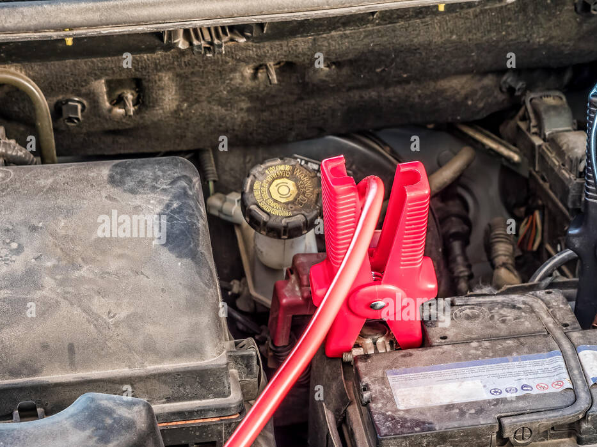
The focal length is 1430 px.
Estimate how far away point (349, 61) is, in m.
1.21
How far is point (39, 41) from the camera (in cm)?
109.4
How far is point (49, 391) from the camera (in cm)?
89.9
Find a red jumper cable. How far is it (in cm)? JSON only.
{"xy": [265, 403], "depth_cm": 89.4}
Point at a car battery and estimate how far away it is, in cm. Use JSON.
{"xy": [515, 406], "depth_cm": 93.9}
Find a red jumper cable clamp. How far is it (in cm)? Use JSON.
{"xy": [384, 259], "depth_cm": 101.4}
